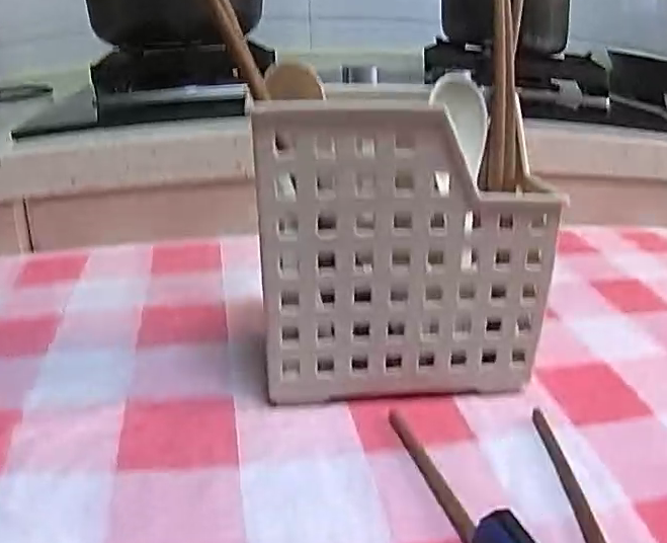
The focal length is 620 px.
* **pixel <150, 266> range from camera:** 47.6 centimetres
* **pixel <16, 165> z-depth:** 46.2 centimetres
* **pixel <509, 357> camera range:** 31.1 centimetres
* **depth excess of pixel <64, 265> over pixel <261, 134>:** 22.9 centimetres
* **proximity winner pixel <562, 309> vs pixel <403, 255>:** pixel <403, 255>
